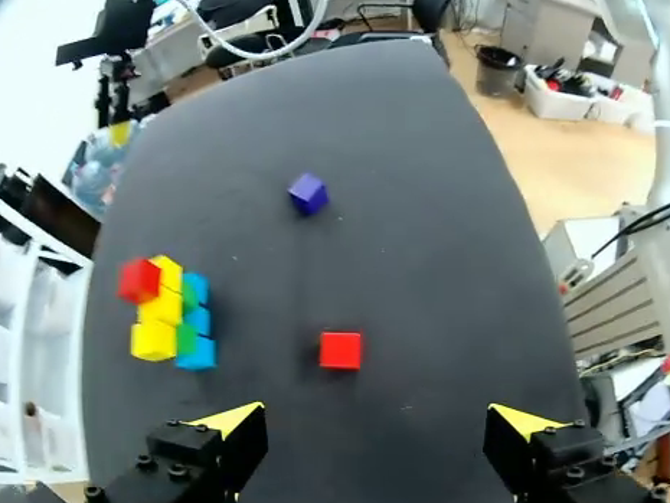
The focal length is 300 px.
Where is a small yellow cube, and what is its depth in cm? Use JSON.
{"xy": [166, 309], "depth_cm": 23.1}
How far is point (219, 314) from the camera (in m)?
0.308
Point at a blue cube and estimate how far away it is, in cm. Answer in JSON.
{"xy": [310, 196], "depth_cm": 31.0}
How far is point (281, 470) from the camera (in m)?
0.250
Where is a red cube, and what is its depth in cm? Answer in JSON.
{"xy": [342, 348], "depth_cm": 25.6}
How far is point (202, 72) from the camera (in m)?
1.778
